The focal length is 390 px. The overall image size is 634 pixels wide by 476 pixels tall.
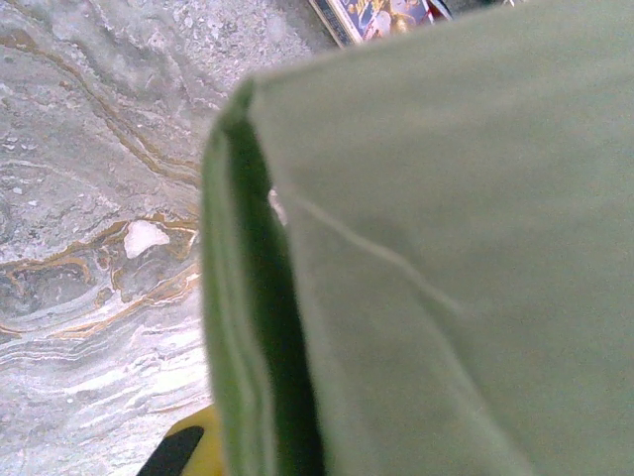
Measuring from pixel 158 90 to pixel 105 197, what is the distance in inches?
2.11

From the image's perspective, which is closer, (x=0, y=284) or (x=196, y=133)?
(x=0, y=284)

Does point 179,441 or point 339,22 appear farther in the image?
point 339,22

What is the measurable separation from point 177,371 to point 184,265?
0.223ft

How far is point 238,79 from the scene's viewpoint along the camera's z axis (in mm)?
197

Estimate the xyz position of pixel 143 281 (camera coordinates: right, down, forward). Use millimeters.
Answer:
(-91, 22, 198)

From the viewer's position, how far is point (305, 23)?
211 mm

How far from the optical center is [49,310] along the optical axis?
0.173 meters

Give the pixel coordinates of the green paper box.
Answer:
(446, 249)

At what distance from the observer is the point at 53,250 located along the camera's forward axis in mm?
167

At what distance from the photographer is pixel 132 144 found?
174mm

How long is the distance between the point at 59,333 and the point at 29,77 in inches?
4.37

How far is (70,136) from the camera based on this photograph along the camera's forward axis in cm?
15.8

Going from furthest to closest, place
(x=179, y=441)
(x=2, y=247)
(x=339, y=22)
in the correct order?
1. (x=339, y=22)
2. (x=2, y=247)
3. (x=179, y=441)

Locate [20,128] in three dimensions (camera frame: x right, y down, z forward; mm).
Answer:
(-115, -42, 147)

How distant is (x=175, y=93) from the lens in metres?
0.179

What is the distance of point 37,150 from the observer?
0.499 feet

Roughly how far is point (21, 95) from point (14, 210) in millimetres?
45
